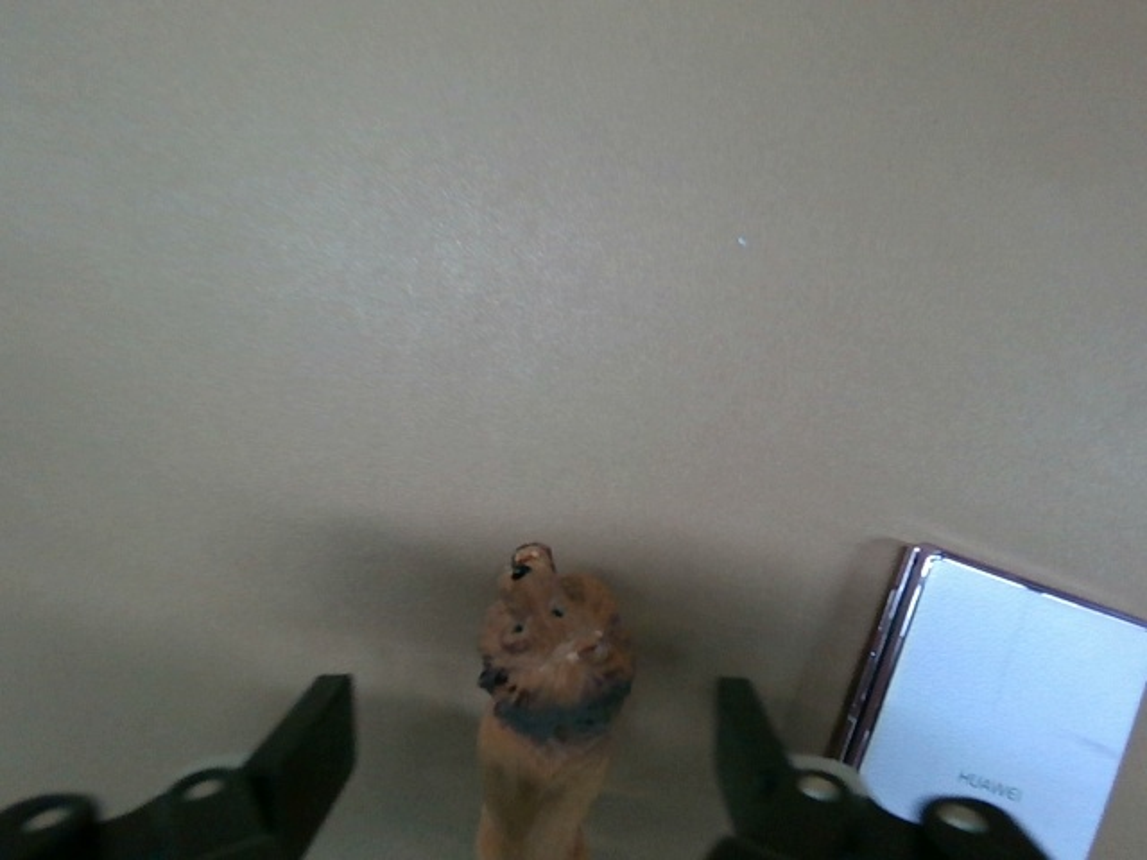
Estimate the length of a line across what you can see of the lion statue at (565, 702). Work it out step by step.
Actual span ≈ 3.0 cm
Endpoints: (489, 701), (625, 703)
Apparent span = sqrt((625 - 489)^2 + (703 - 701)^2) = 136 px
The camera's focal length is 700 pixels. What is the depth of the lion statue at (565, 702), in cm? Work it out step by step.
Depth = focal length * actual span / apparent span = 700 * 3.0 / 136 = 15.4 cm
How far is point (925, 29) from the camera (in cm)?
20.0
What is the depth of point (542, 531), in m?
0.201
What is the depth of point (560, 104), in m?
0.198
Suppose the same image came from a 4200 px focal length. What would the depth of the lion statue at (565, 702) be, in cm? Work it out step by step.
Depth = focal length * actual span / apparent span = 4200 * 3.0 / 136 = 92.6 cm
